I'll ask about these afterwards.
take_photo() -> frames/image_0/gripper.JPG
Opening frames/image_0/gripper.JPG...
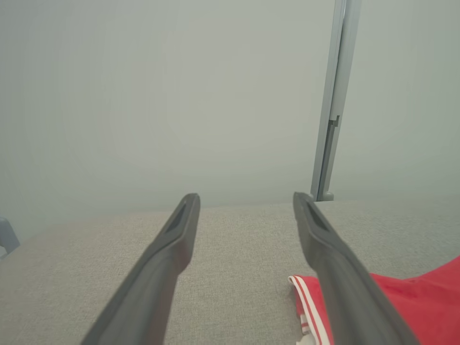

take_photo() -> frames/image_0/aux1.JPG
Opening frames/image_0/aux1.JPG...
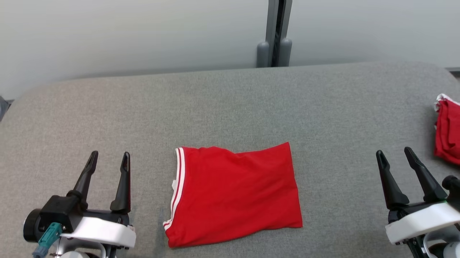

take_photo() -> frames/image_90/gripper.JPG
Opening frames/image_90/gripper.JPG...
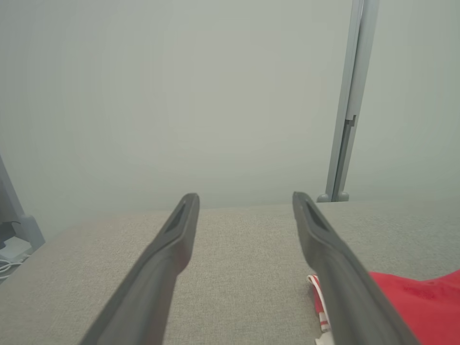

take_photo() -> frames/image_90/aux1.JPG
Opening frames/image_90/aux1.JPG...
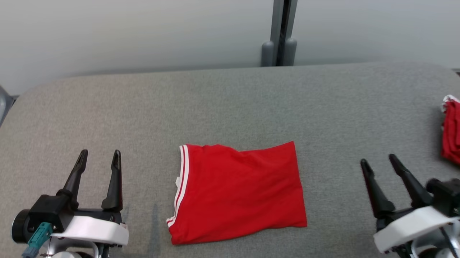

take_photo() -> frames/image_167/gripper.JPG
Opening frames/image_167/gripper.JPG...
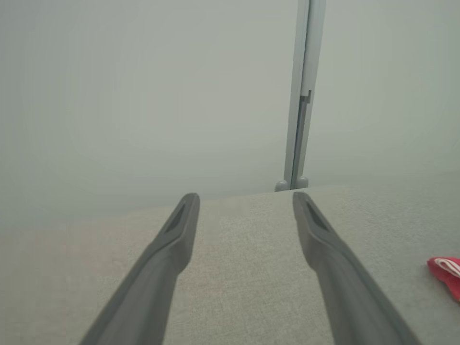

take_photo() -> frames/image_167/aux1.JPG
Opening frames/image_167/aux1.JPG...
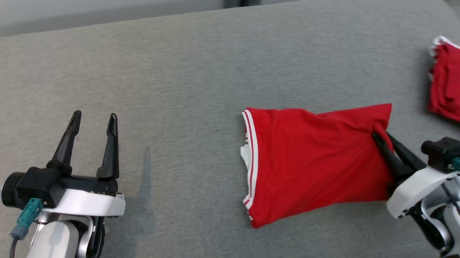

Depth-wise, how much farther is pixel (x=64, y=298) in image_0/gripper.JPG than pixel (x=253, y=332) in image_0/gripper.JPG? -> About 5.4 cm.
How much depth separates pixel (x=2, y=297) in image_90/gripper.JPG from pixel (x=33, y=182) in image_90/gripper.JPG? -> About 39.7 cm.
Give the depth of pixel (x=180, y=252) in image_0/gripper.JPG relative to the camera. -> About 8.2 cm.
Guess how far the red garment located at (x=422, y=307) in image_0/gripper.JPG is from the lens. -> About 20.2 cm.
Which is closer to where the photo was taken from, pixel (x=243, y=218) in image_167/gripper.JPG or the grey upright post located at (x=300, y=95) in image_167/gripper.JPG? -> Pixel (x=243, y=218) in image_167/gripper.JPG.
